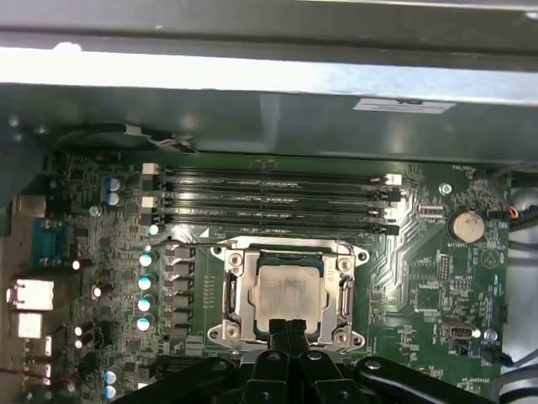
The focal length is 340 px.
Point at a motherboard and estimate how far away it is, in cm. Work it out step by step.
Location: (189, 250)
Edges: (37, 276), (504, 286)
Size in the image = √((504 − 37)² + (286 − 276)²) = 467 px
True size ≈ 29.4 cm
Depth = focal length × true size / size in the image = 340 × 29.4 / 467 = 21.4 cm
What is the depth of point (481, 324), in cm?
21.8
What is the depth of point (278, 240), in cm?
21.6
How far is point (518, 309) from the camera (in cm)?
23.1
